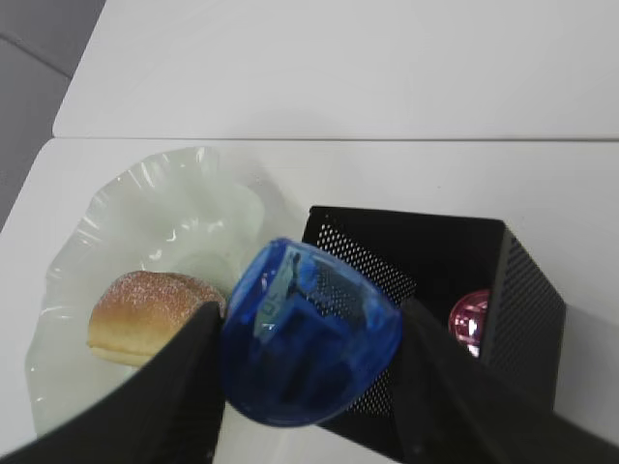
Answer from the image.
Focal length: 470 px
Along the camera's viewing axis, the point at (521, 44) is 0.278 m out.
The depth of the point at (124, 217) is 0.384 m.
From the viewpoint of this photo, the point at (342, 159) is 0.327 m away.
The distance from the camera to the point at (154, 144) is 0.476 m.
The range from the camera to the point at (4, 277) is 0.564 m.
